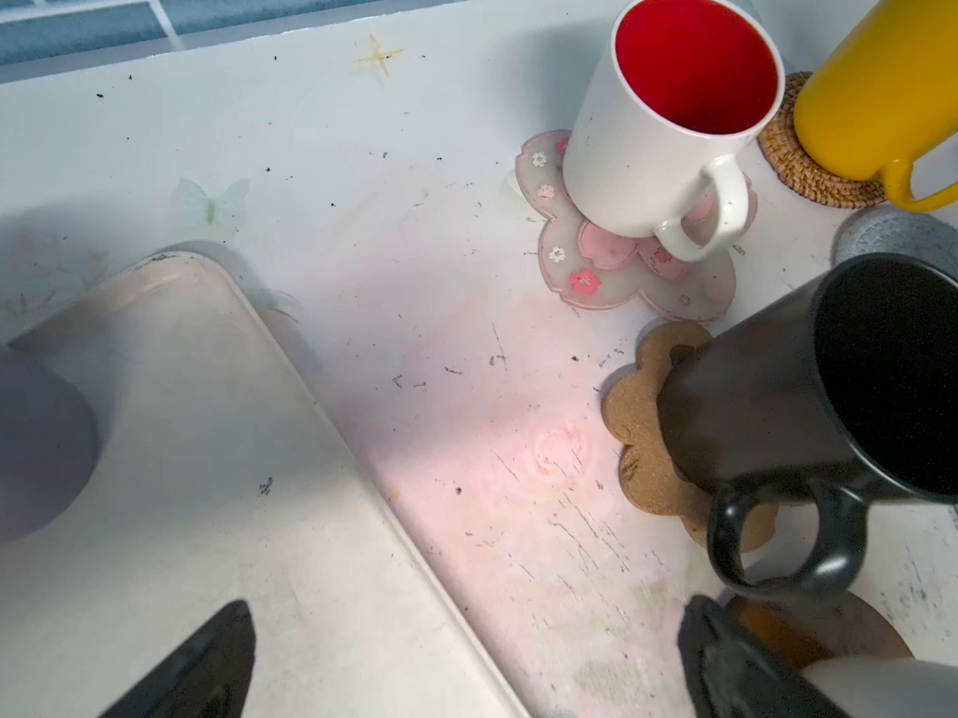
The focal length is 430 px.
Q1. In the picture, is moving to the paw-print coaster at <633, 406> from the centre a move towards or away from the left edge?
A1. away from

Q2. With pixel columns counted from the left edge, is the centre column minus the rattan coaster at <802, 164>'s column negative or positive?
A2. negative

